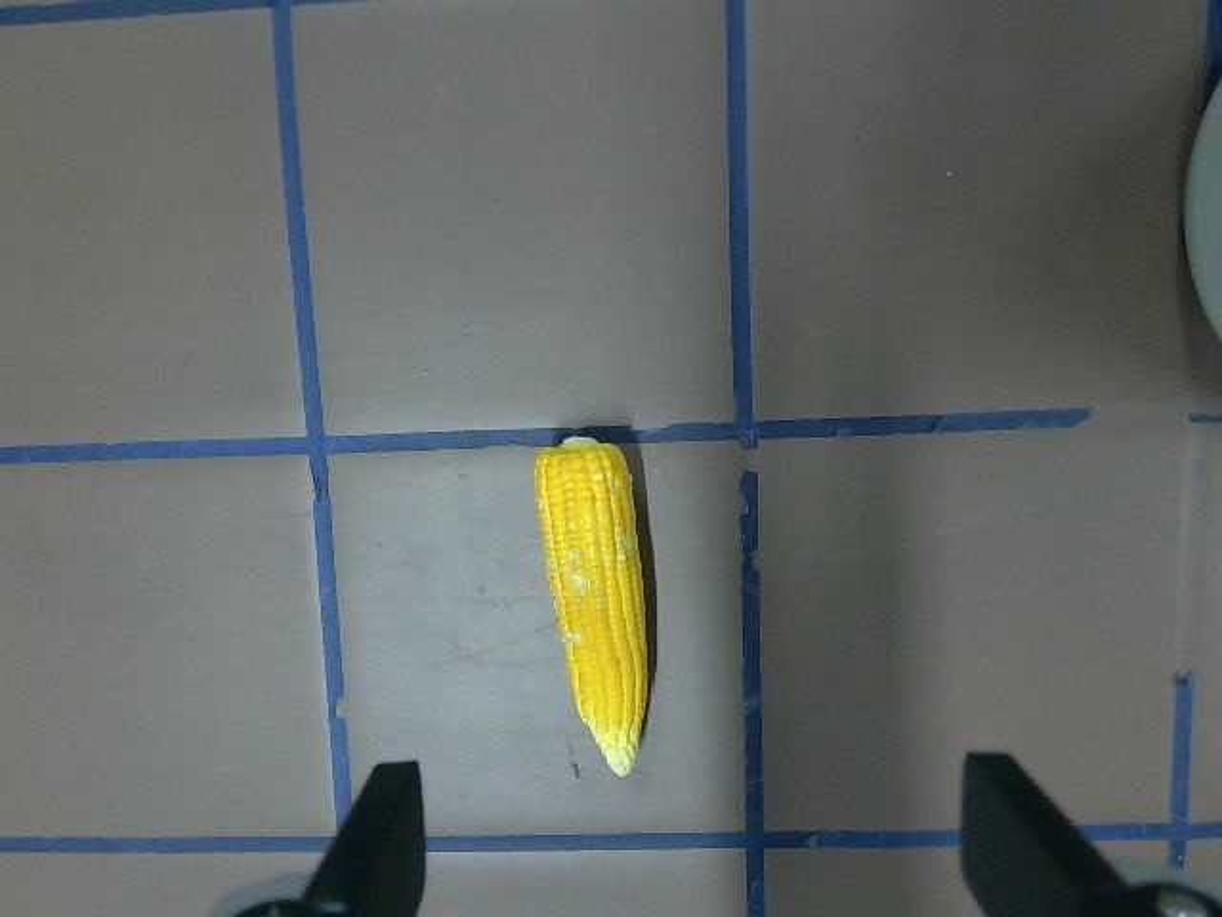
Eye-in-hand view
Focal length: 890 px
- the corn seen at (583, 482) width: 4.6 centimeters.
